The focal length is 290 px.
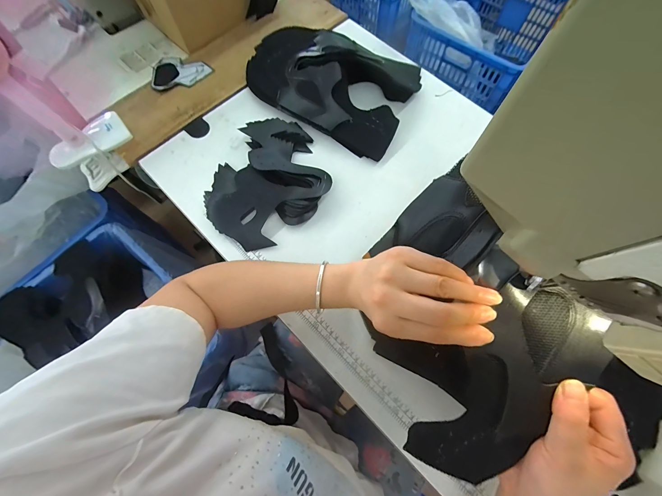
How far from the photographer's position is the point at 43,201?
63.2 cm

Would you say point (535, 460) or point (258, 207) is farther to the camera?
point (258, 207)

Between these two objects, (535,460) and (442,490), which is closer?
(535,460)

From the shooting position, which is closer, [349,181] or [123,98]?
[349,181]

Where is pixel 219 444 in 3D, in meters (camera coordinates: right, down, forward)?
(-0.093, 0.164, 0.239)

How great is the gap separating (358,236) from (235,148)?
10.90 inches

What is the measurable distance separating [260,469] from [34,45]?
87.5 cm

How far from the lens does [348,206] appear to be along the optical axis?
1.586 feet

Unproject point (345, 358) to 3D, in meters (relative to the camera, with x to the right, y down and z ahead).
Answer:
(0.021, 0.156, 0.403)

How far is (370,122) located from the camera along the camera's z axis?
1.626ft

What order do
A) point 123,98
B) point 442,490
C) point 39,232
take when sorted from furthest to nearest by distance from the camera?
point 39,232
point 123,98
point 442,490

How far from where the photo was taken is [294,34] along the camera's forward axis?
54.8cm

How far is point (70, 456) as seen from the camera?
152 millimetres

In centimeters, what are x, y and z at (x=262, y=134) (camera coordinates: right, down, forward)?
(-11.9, -19.6, 49.4)

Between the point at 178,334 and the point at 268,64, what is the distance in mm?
507

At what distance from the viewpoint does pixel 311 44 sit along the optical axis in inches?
21.63

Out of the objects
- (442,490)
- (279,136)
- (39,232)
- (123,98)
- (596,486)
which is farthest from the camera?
(39,232)

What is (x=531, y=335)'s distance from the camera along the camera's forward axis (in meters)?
0.231

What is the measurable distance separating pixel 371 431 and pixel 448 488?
0.633ft

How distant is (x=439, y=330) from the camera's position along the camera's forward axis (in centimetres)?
22.4

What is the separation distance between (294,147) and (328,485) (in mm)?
476

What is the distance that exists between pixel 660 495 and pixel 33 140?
4.470ft

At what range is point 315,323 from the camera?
421 mm
